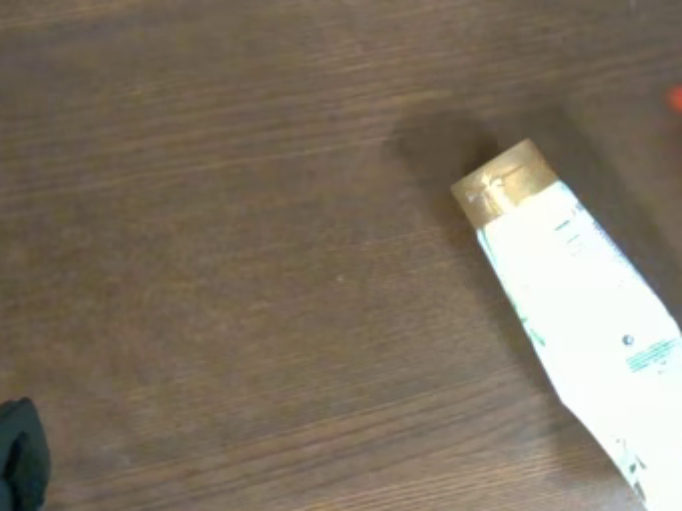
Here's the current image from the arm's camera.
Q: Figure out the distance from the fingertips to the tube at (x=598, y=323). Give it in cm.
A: 23.8 cm
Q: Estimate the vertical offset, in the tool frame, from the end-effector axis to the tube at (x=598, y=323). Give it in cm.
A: down by 11.4 cm
